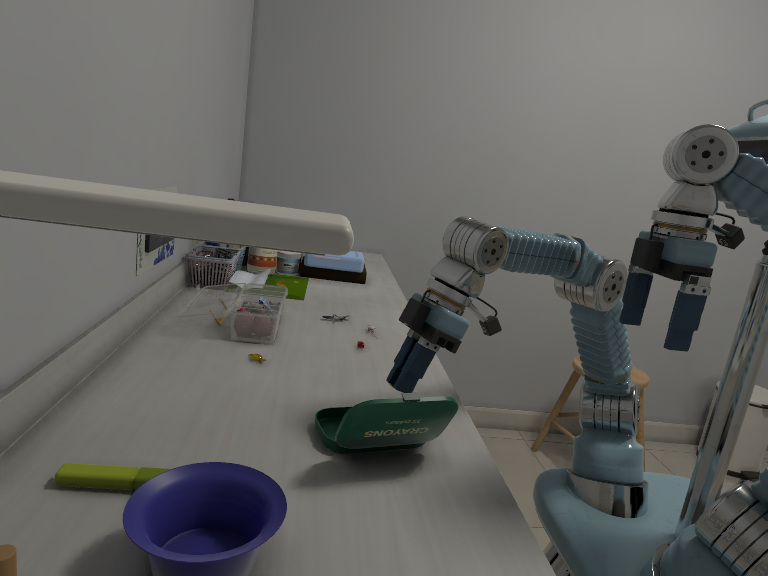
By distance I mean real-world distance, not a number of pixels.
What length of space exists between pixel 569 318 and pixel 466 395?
0.580 metres

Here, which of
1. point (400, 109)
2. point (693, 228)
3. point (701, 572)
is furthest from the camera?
point (400, 109)

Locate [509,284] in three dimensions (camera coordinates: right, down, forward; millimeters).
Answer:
(548, -15, 2329)

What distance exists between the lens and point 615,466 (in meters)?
1.068

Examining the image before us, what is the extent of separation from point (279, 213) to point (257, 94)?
201.8cm

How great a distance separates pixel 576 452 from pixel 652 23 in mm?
1844

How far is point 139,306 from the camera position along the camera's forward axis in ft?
3.302

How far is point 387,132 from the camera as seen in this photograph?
2122 mm

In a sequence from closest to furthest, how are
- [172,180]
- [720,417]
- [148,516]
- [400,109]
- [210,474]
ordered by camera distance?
1. [148,516]
2. [210,474]
3. [720,417]
4. [172,180]
5. [400,109]

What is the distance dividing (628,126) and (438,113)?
80.4 cm

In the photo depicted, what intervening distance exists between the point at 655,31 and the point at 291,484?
230.4cm

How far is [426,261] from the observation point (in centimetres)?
226.6

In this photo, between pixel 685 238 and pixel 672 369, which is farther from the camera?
pixel 672 369

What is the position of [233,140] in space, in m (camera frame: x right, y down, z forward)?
(-0.526, -0.515, 1.862)

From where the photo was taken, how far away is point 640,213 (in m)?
2.311

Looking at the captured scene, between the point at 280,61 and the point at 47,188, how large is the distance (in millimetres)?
2031

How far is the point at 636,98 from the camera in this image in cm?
219.0

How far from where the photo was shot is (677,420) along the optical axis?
8.479 feet

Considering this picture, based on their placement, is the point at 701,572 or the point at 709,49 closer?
the point at 701,572

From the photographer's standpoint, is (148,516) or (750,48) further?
(750,48)

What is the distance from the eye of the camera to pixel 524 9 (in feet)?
6.771

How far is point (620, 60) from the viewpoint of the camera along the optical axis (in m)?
2.147

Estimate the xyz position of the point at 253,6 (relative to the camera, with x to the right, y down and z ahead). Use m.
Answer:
(-0.480, -1.036, 1.962)
